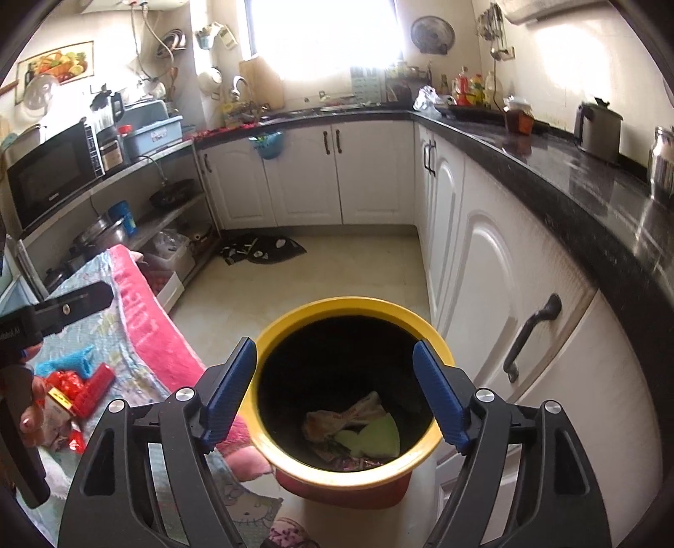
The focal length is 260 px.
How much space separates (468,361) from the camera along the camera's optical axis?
40.5cm

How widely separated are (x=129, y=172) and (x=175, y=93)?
96.5 centimetres

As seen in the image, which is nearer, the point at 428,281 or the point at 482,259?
the point at 482,259

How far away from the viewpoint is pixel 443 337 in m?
0.63

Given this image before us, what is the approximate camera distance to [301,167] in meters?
1.30

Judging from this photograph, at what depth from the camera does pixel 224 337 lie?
102.2cm

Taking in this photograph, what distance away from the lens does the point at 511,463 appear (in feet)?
0.59

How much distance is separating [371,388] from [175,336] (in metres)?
0.37

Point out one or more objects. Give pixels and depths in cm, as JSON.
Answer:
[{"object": "crumpled tan wrapper", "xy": [343, 415], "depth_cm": 45.5}, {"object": "pink-edged blanket", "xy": [155, 337], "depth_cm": 30.2}, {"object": "pale green scrap", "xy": [381, 436], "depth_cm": 39.4}]

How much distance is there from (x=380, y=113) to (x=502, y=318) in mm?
1141

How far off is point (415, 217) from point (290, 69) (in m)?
1.38

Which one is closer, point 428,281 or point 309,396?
point 309,396

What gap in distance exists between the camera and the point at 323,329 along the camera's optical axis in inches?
15.57

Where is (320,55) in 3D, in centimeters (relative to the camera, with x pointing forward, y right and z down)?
(129.7, -9.3, -153.4)

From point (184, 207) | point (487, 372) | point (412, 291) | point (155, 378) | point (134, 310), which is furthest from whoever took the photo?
point (184, 207)

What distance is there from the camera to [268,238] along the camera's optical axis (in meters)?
1.60

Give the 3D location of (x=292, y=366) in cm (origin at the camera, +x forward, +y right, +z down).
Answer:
(38.7, -6.5, 14.1)

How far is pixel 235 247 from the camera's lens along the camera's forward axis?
1.57 meters
